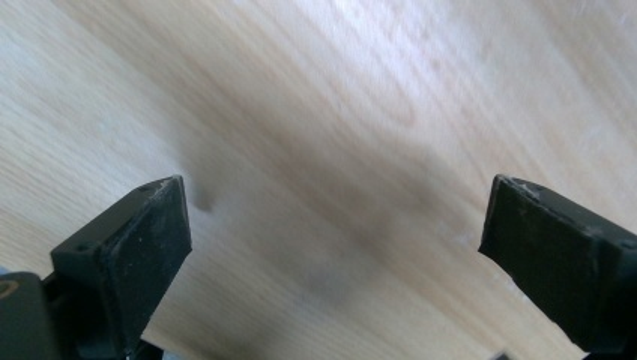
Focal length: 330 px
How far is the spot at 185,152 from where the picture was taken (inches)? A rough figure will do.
4 in.

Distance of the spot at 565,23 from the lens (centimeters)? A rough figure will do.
10 cm.

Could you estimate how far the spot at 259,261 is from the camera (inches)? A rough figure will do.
4 in.

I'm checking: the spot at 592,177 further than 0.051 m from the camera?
Yes.

